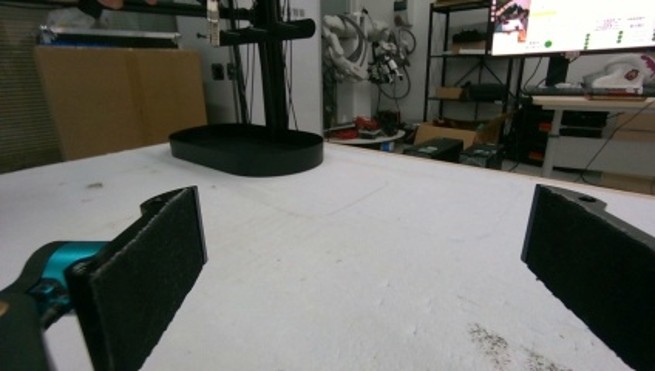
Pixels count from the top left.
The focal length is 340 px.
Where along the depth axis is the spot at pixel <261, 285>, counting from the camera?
Approx. 22.2 cm.
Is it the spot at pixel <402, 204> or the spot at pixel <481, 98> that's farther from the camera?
The spot at pixel <481, 98>.
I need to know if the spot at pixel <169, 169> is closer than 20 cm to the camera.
No.
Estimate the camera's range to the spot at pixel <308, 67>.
Approx. 210.4 cm.
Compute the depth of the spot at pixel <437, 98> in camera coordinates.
Approx. 316.9 cm.
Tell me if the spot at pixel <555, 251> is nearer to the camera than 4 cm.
No.
